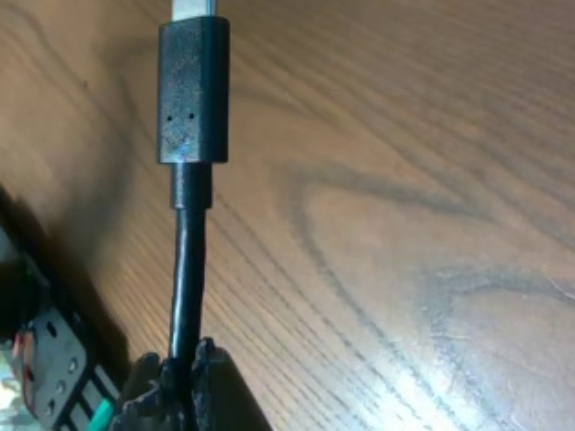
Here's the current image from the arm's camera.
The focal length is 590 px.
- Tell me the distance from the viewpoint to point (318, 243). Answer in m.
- ~0.324 m
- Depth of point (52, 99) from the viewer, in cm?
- ~48.5 cm
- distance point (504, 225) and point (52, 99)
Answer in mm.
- ~376 mm
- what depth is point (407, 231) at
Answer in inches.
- ~11.7 in
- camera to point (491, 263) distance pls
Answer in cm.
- ~27.6 cm
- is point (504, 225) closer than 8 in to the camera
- Nope
